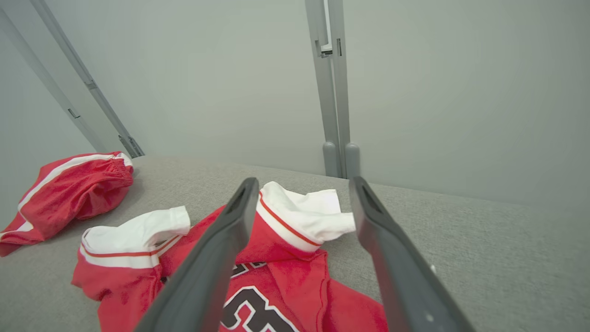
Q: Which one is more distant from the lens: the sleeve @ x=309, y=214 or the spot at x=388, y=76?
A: the spot at x=388, y=76
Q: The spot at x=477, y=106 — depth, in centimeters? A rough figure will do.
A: roughly 45cm
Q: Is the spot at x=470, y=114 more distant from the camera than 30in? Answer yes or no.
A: no
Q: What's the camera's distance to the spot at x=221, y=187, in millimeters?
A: roughly 372mm
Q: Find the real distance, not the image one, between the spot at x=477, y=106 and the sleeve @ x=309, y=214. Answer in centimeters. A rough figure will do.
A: roughly 45cm
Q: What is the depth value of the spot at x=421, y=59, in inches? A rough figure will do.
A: roughly 18in
